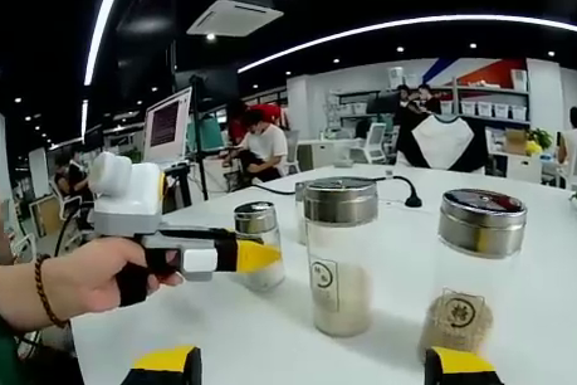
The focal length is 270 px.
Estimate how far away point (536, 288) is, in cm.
21.9
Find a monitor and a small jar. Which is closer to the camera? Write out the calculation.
Monitor: pixel (169, 116), depth ≈ 74.8 cm
Small jar: pixel (338, 204), depth ≈ 16.9 cm
Compare the depths: 16.9 < 74.8
Answer: small jar
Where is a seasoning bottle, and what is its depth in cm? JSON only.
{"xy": [482, 223], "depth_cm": 11.1}
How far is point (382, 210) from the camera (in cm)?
51.4
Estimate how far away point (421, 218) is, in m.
0.46
